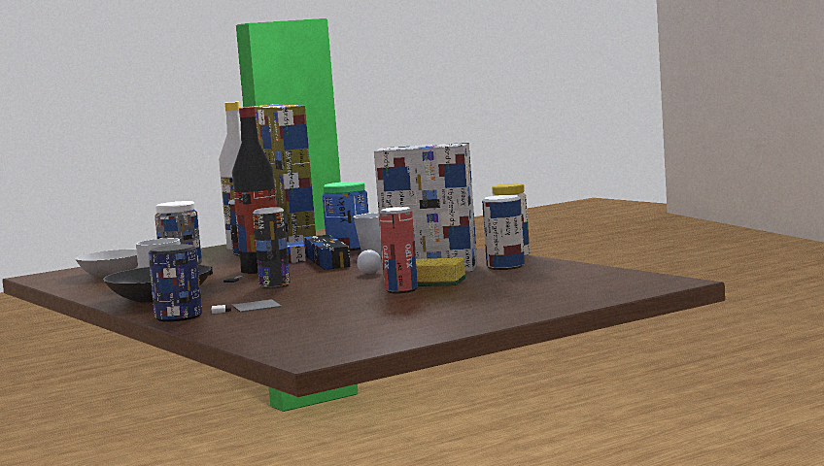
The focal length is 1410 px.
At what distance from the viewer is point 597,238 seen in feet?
23.540

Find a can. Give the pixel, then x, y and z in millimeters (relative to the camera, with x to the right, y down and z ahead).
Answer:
(271, 248), at (-237, 25, 2387)

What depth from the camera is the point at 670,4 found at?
7.629m

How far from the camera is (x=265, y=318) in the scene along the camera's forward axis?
213.7 centimetres

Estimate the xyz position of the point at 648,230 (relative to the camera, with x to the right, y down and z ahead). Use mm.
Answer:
(1223, -13, 7309)

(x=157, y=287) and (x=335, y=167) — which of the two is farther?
(x=335, y=167)

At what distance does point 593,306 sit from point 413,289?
344mm

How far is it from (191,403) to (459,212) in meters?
2.199

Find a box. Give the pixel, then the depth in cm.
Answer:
(289,165), 285.7 cm

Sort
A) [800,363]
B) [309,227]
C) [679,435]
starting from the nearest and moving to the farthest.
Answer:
[309,227], [679,435], [800,363]

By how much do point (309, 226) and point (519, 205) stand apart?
61.5cm

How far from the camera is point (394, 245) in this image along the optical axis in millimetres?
2251

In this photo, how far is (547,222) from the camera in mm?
7889

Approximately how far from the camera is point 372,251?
96.95 inches

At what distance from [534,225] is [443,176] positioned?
5.437 meters

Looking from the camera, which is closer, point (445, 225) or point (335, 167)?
point (445, 225)

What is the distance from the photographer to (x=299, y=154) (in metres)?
2.864

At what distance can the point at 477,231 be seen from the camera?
774.9 centimetres

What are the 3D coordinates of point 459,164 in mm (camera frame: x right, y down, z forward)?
(80, -116, 2401)
